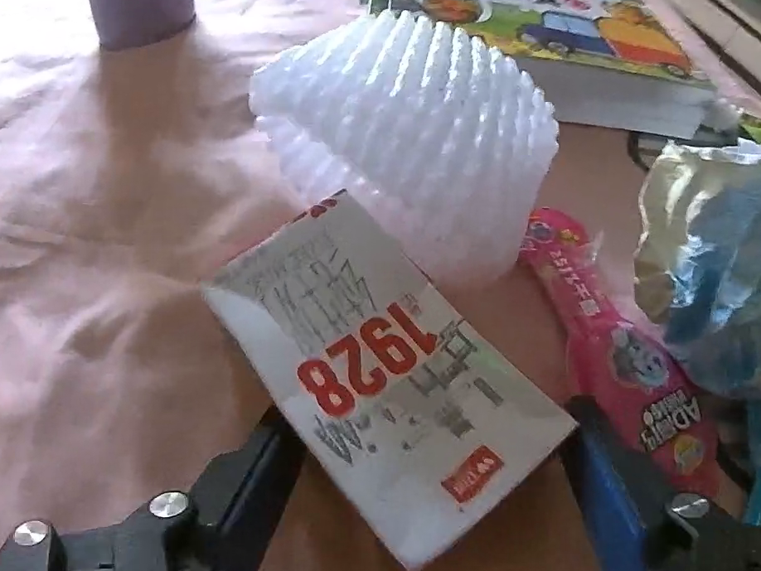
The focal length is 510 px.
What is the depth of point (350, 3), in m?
0.26
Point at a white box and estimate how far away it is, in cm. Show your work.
Position in the image: (391, 378)
Opposite edges: (300, 437), (455, 311)
Size in the image = √((455 − 300)² + (437 − 311)²) = 200 px
True size ≈ 4.3 cm
Depth = focal length × true size / size in the image = 510 × 4.3 / 200 = 11.0 cm
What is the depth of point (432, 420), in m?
0.10
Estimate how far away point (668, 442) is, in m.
0.12
